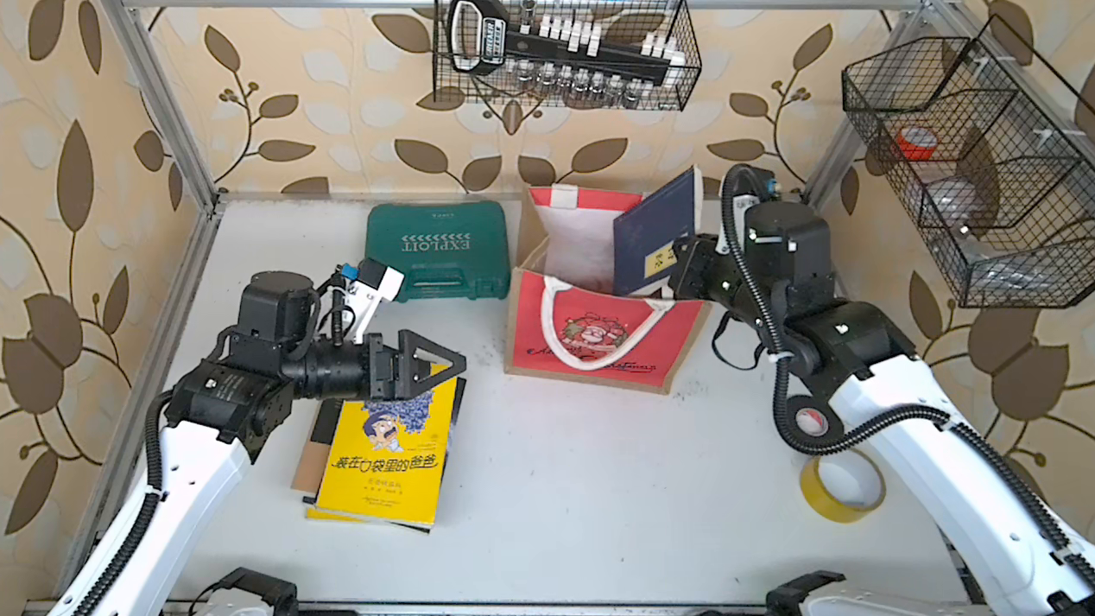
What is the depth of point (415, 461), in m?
0.780
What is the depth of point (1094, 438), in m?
0.701
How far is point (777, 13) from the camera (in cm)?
96.3
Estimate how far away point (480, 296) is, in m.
1.054
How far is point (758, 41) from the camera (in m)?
0.996
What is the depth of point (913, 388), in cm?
48.4
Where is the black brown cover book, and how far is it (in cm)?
(306, 476), 79.2 cm
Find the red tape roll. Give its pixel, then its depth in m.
(914, 142), 0.816 m
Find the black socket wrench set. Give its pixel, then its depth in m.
(560, 50), 0.844 m
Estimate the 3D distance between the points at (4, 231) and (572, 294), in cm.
68.3
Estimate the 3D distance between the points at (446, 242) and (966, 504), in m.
0.777
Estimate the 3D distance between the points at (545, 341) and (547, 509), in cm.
23.2
